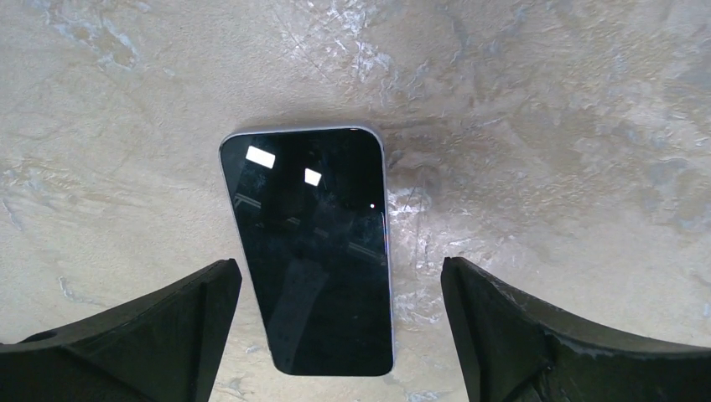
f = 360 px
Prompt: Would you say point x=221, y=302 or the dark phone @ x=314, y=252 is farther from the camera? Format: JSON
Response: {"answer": "dark phone @ x=314, y=252"}

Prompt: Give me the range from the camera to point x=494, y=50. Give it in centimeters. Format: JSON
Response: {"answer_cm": 13.9}

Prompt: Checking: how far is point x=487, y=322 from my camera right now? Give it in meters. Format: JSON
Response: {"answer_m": 0.104}

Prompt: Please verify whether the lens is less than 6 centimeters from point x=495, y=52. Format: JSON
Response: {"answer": false}

